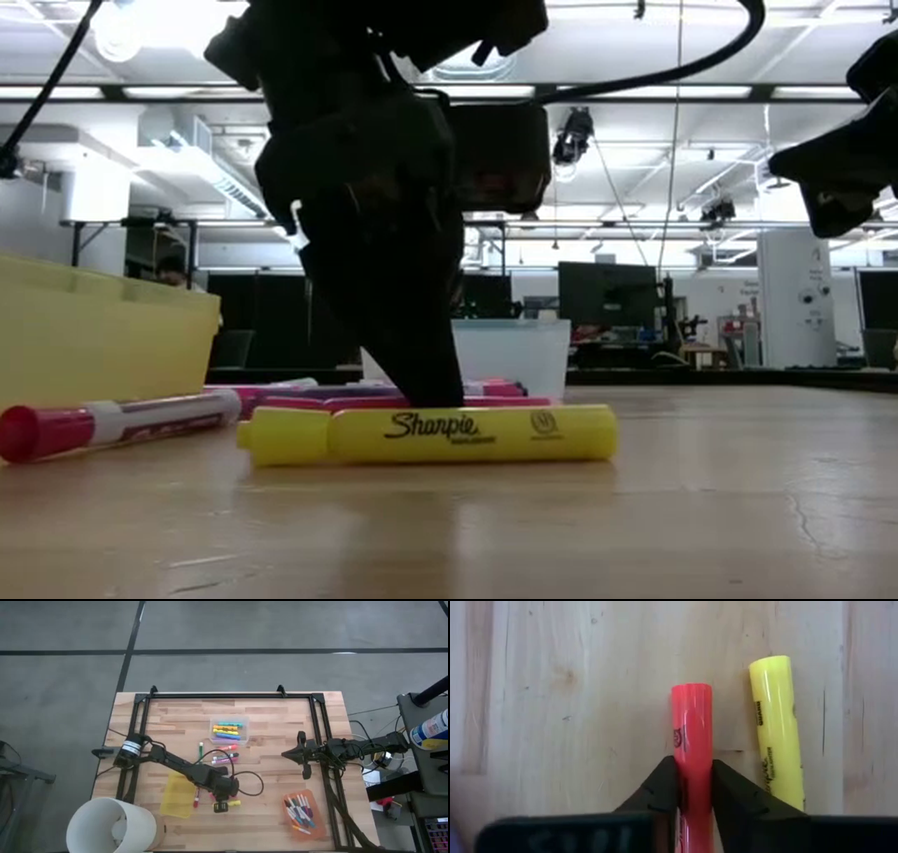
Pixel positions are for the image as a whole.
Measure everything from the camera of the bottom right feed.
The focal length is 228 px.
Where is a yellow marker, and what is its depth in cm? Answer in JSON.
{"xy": [778, 734], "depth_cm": 10.2}
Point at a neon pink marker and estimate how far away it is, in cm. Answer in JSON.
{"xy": [691, 734], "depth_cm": 9.2}
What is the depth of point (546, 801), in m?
0.10
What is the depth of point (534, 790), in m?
0.10
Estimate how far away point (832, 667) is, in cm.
12.0
